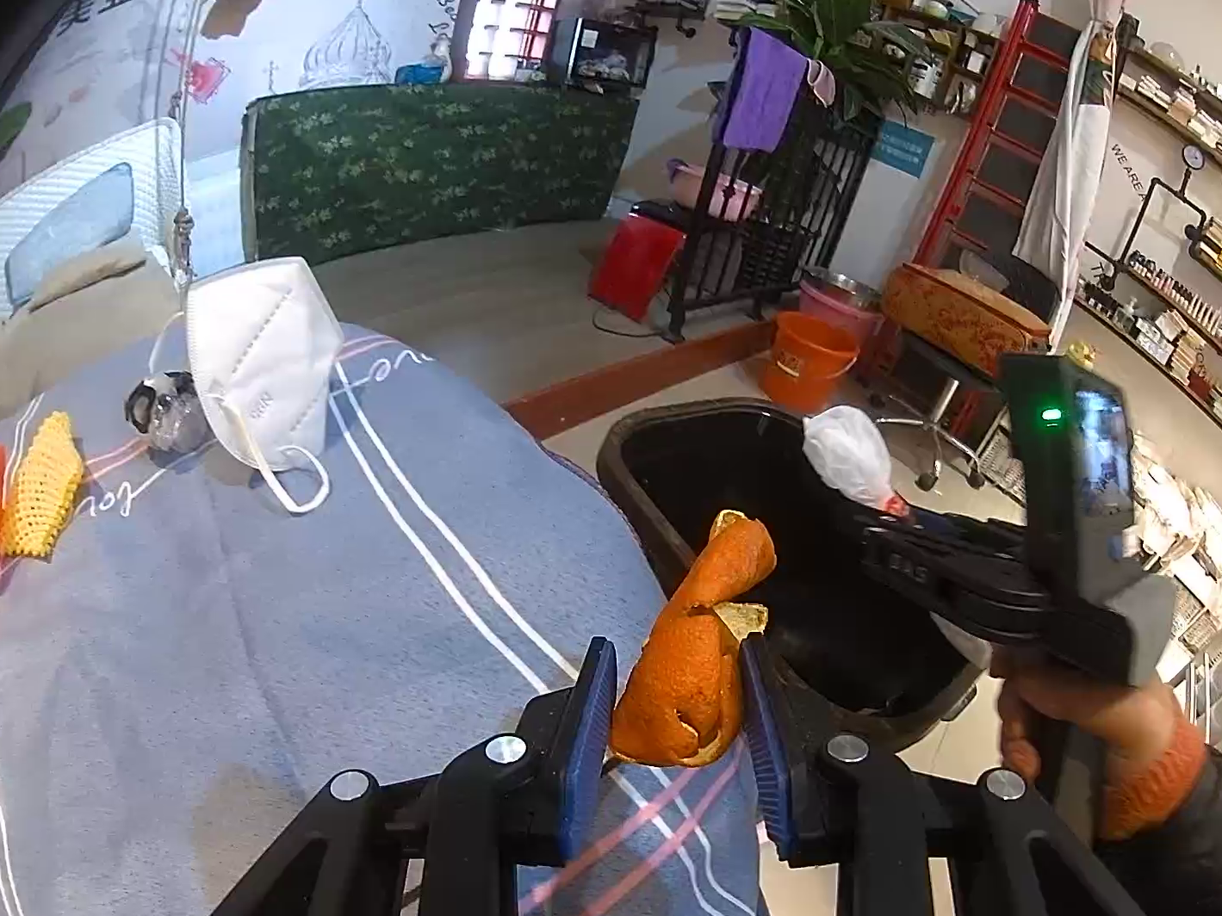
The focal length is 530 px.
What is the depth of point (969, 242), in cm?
149.7
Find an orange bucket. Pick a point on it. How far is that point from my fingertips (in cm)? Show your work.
Where the fingertips would meet: at (679, 654), depth: about 13.1 cm
Orange bucket: at (813, 351), depth: about 153.3 cm
Ahead = object depth - fingertip depth = 153.3 - 13.1 = 140.2 cm
Right of the fingertips: about 40.8 cm
Down from the fingertips: about -54.1 cm
Distance = sqrt(ahead^2 + right^2 + down^2) = sqrt(140.2^2 + 40.8^2 + (-54.1)^2) = 155.7 cm
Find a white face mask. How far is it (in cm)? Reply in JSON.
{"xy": [263, 332], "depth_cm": 18.9}
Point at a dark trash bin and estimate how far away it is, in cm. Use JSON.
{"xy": [679, 464], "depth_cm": 43.2}
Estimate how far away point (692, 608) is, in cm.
12.5
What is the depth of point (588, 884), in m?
0.12
